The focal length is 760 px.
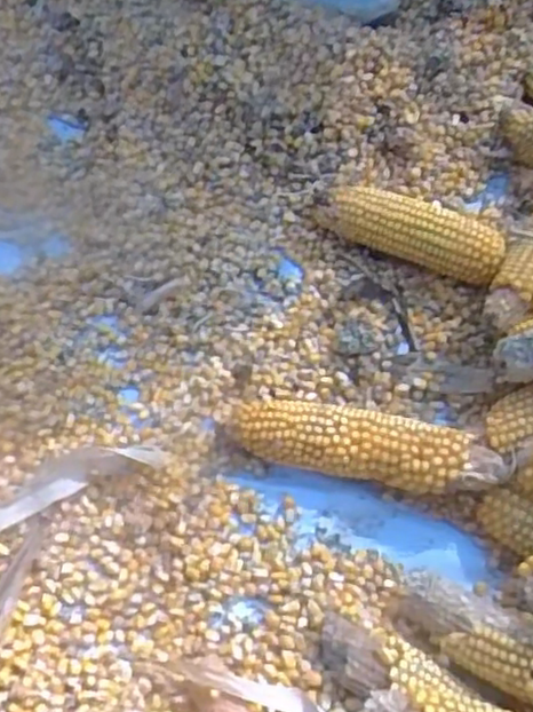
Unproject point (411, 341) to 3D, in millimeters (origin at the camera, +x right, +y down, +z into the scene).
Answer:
(116, -11, 615)

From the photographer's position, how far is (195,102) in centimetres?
67.1

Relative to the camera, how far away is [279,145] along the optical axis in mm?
674

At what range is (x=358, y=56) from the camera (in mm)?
689

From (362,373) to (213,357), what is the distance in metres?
0.117

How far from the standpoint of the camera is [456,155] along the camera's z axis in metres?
0.696

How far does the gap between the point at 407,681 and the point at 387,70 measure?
0.514m

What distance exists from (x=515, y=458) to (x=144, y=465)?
25.8 centimetres

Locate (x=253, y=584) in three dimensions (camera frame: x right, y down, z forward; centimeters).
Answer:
(-0.9, 15.6, 51.7)

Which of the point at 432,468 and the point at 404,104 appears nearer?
the point at 432,468

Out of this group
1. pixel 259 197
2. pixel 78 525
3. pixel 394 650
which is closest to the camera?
pixel 394 650

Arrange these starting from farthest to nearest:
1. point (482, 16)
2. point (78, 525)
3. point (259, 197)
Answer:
point (482, 16)
point (259, 197)
point (78, 525)

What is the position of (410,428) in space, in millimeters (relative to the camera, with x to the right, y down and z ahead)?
(98, 50, 522)

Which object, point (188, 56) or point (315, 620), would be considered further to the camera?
point (188, 56)

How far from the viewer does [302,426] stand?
527 millimetres

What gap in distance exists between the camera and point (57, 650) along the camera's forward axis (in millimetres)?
498

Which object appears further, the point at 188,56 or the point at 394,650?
the point at 188,56

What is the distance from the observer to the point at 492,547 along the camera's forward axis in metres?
0.533

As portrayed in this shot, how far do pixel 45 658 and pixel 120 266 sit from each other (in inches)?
11.80

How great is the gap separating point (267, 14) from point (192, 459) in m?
0.417

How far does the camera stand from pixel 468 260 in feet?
1.989

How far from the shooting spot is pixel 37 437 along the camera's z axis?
1.852ft

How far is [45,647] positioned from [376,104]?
0.519 meters
